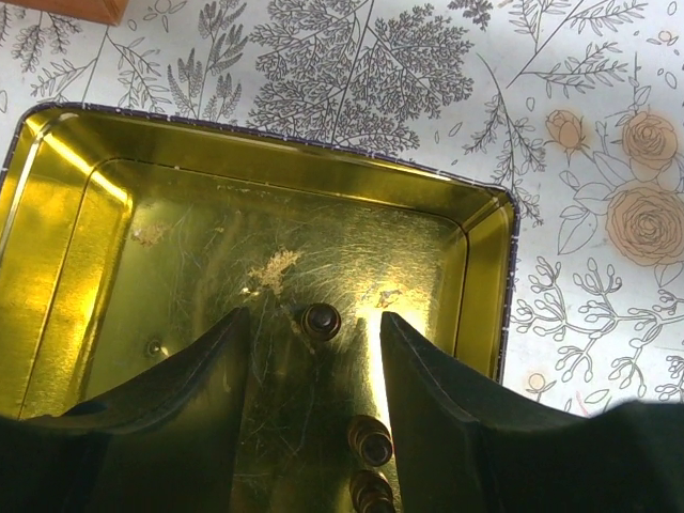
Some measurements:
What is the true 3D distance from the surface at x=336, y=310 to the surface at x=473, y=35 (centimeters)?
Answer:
15.1 cm
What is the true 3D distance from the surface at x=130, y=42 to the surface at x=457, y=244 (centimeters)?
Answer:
18.1 cm
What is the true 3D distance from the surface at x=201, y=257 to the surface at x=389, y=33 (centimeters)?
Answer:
14.0 cm
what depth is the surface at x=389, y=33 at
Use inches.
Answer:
8.8 in
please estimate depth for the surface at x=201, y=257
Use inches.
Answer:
7.6 in
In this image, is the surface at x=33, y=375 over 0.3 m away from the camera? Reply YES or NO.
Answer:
NO
